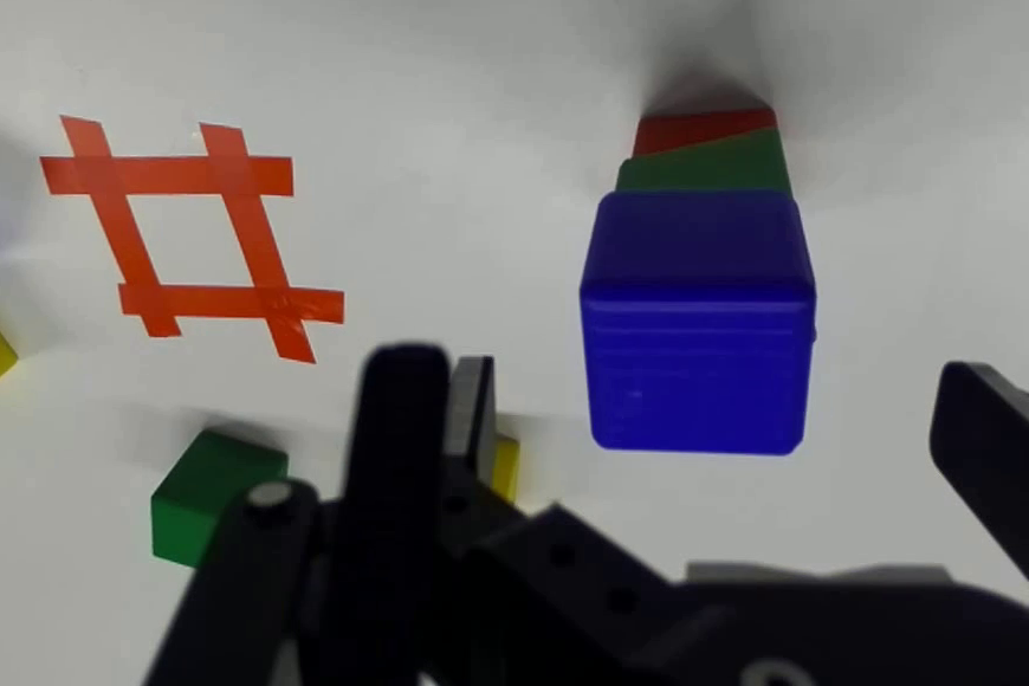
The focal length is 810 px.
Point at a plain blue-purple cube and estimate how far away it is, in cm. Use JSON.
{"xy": [699, 292], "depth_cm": 17.2}
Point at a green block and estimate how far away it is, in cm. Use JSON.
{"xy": [220, 467], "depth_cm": 42.5}
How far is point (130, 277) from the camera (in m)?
0.389
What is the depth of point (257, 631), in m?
0.082
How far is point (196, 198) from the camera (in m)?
0.358
